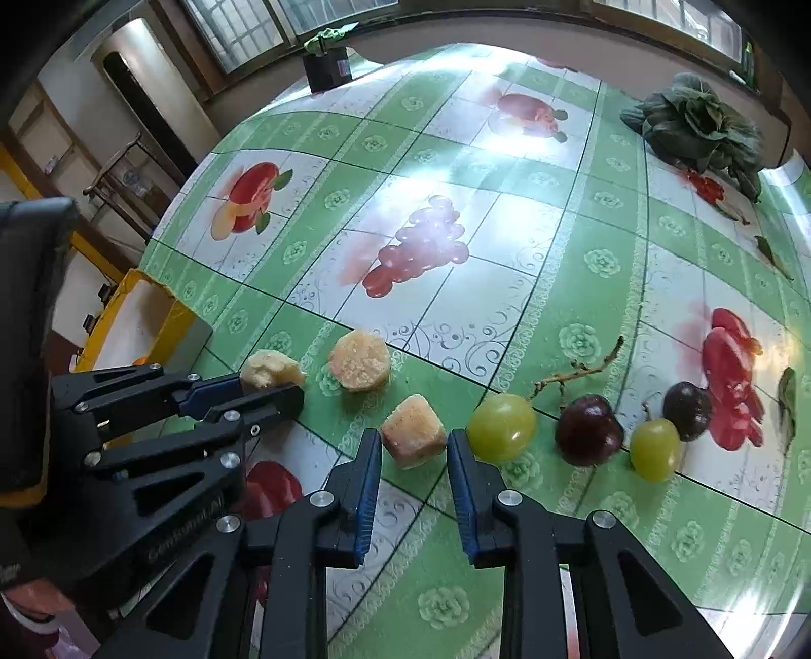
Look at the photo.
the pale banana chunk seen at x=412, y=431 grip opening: 2 cm
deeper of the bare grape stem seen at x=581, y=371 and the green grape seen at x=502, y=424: The bare grape stem
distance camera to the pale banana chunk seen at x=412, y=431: 11 cm
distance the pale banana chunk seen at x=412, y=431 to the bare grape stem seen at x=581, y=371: 8 cm
